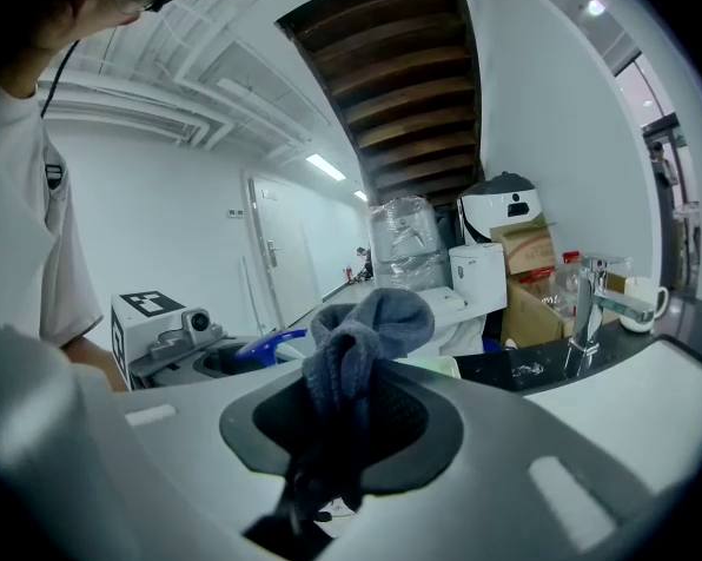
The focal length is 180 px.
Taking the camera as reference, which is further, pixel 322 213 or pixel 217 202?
pixel 322 213

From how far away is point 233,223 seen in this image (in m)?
1.636

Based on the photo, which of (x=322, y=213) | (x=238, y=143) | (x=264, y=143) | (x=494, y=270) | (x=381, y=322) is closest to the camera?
(x=381, y=322)

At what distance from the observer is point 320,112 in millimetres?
1441

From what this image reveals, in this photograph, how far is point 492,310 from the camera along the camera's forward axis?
29.63 inches

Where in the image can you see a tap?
(589, 302)

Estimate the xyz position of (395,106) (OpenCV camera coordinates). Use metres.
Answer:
(0.374, -1.423, 1.070)

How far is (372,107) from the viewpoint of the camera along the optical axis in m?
1.107

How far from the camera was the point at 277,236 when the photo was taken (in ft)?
7.126

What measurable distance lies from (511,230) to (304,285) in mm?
2434

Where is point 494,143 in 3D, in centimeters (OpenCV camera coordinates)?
(134.9, -125.5, 112.3)

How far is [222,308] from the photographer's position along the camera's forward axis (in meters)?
1.466

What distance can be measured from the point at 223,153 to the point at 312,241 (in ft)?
6.021

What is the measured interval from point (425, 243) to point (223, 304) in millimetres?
1830

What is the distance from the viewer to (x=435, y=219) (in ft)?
3.823

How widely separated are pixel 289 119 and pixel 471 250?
80.30 inches

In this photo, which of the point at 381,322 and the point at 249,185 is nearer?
the point at 381,322

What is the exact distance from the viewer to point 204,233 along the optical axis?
1.350 m
